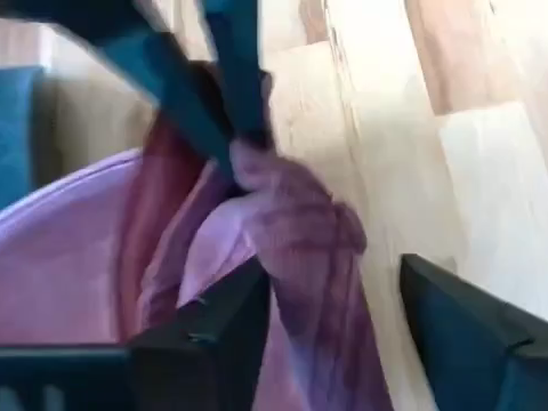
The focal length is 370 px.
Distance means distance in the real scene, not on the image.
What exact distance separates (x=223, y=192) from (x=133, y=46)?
0.06 metres

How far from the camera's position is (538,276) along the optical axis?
0.15 meters

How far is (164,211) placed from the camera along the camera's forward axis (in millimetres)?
144

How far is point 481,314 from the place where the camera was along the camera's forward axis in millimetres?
66

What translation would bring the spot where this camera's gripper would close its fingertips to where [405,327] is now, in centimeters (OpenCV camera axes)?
(3.8, 3.4, 5.2)

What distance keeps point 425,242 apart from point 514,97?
0.09 metres

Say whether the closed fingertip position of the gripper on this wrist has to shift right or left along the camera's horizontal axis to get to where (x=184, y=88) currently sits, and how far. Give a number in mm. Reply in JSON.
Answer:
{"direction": "left", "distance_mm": 44}

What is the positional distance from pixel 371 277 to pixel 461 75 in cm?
11.3

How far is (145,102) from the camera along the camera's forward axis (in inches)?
8.62

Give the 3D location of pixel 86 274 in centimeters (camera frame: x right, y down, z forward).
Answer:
(-8.0, 3.0, 16.6)

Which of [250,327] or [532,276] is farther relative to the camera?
[532,276]

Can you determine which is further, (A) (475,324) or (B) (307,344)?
(B) (307,344)

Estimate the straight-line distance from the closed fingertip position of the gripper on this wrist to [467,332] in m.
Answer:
0.04

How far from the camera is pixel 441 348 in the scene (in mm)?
78

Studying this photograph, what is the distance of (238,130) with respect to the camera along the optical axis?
0.11 meters

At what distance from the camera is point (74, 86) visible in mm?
233

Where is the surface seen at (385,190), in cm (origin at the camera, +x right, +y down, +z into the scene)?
(5.4, -0.8, 17.6)

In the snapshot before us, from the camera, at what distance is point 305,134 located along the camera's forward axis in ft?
0.63

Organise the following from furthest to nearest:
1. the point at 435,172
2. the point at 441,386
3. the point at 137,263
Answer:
the point at 435,172 → the point at 137,263 → the point at 441,386

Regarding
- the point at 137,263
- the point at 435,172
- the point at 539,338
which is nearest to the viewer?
the point at 539,338

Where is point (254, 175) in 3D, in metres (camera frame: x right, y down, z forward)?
(-0.006, -0.009, 0.109)

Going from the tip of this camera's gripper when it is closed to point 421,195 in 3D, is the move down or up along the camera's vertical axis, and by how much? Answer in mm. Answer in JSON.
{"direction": "up", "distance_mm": 25}

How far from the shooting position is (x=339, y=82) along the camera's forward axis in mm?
195

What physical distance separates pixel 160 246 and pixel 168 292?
0.02m

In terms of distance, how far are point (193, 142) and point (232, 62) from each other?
0.03m

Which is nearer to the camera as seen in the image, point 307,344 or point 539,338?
point 539,338
